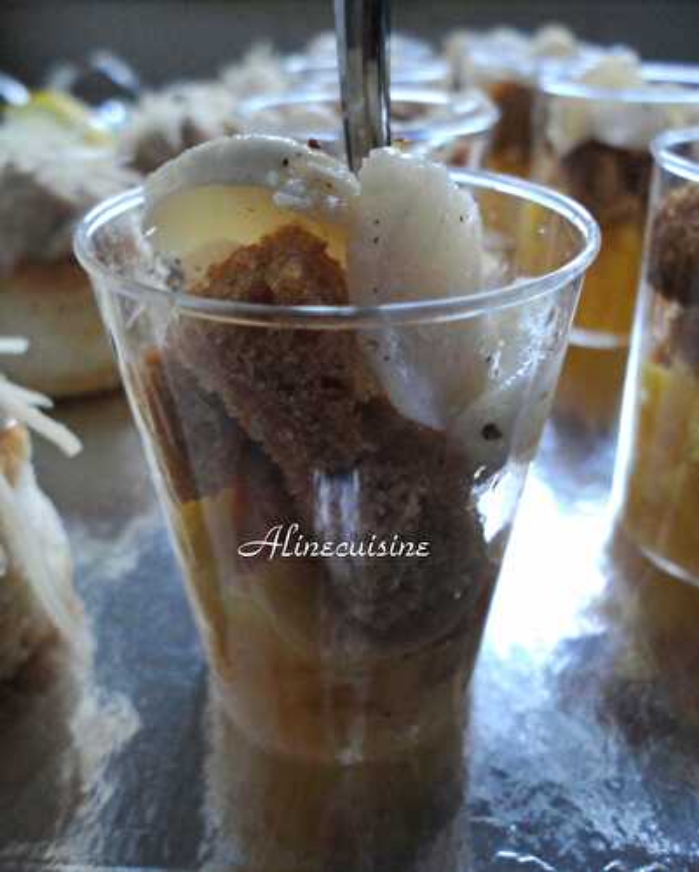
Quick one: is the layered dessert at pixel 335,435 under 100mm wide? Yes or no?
yes
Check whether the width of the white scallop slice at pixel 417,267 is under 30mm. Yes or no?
yes
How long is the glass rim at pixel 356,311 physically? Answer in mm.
48mm
